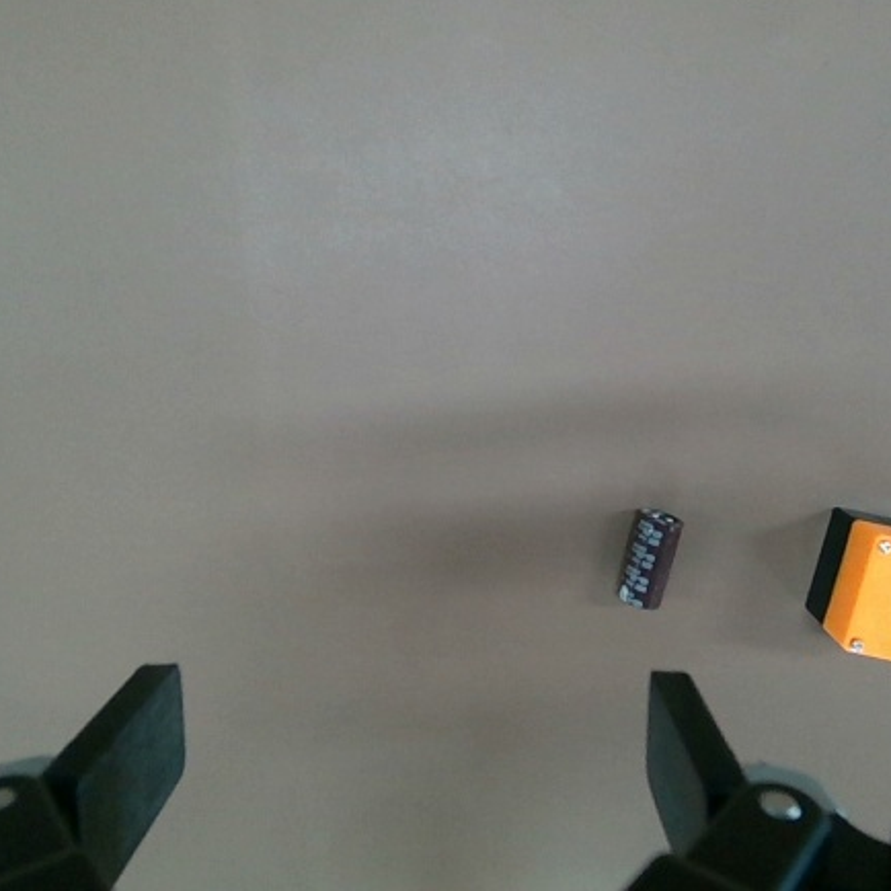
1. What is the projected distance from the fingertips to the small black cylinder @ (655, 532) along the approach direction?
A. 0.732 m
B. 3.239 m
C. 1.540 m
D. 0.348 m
D.
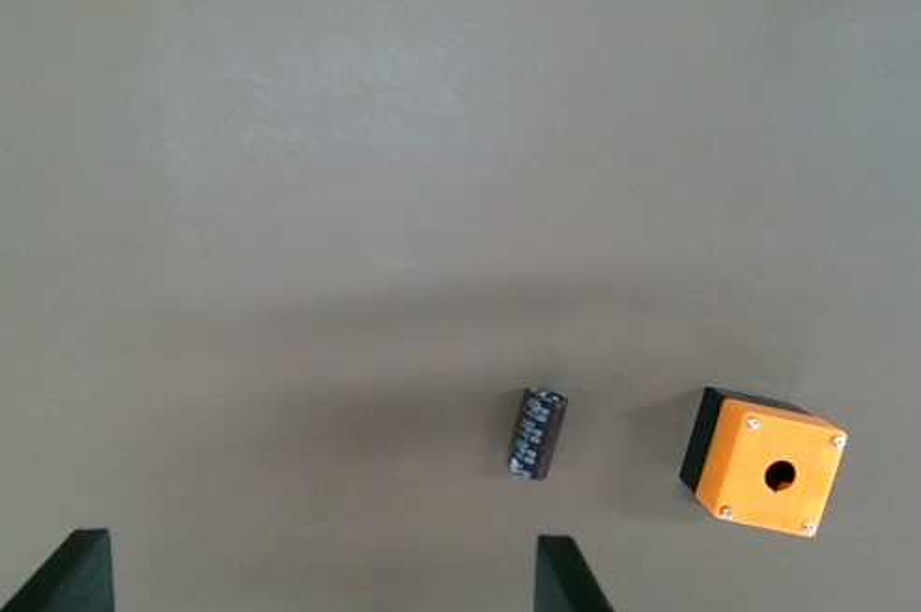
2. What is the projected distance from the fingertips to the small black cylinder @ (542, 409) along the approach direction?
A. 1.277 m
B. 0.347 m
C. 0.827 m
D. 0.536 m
B.
